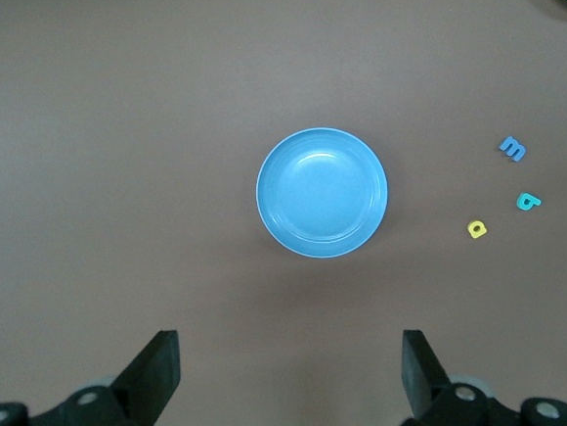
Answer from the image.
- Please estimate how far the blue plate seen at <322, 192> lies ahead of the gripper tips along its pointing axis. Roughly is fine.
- 0.43 meters
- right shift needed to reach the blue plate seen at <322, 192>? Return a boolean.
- true
